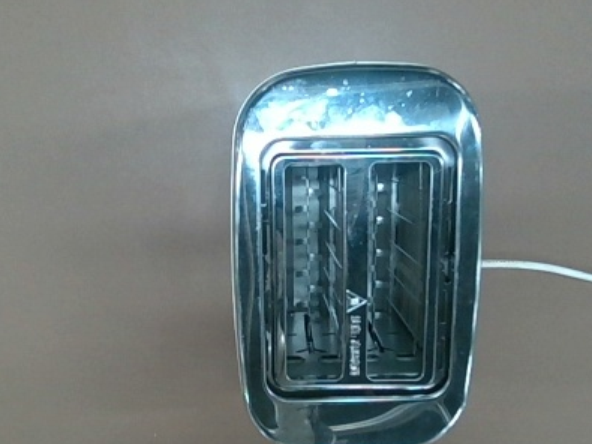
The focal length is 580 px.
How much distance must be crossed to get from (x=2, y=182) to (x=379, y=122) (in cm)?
37.0

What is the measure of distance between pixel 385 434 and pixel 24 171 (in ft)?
1.292

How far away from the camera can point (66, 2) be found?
512mm

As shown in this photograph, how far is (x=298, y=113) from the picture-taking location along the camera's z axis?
0.353 meters

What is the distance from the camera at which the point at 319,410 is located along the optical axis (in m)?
0.376

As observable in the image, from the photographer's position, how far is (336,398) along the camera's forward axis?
37.6 cm

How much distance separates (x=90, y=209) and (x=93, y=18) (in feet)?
0.558

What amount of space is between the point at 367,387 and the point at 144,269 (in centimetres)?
26.2

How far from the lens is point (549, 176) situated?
21.53 inches

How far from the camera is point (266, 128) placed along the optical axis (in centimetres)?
35.4

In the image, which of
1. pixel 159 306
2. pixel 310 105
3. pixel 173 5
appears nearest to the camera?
pixel 310 105

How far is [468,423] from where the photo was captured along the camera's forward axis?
1.890 ft

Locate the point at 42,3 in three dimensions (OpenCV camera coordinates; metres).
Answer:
(-0.226, -0.194, 0.511)

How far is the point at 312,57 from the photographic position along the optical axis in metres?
0.526

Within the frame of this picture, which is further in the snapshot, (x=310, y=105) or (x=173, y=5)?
(x=173, y=5)

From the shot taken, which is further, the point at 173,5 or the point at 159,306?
the point at 159,306

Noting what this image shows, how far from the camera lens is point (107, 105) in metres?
0.524

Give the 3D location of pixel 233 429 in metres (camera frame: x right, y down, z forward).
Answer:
(-0.064, 0.209, 0.569)

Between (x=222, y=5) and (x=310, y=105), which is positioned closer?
(x=310, y=105)

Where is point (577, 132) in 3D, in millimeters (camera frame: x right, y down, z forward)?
(251, -79, 543)

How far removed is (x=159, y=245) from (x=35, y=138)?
151 millimetres

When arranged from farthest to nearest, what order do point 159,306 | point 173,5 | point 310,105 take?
point 159,306, point 173,5, point 310,105

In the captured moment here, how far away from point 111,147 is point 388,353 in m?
0.308
